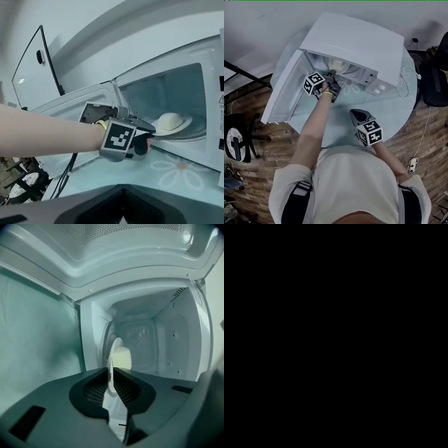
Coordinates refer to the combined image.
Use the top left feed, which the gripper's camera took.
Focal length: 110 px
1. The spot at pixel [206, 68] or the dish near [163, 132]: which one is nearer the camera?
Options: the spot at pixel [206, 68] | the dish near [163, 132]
the spot at pixel [206, 68]
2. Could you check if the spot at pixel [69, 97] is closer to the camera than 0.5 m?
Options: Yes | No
Yes
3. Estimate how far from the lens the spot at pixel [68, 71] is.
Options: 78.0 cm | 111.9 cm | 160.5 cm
111.9 cm
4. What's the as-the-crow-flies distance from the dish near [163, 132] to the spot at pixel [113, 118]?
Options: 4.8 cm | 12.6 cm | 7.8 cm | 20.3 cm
20.3 cm
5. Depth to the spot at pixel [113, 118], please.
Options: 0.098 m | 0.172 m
0.172 m
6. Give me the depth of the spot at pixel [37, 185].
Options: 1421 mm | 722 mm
722 mm
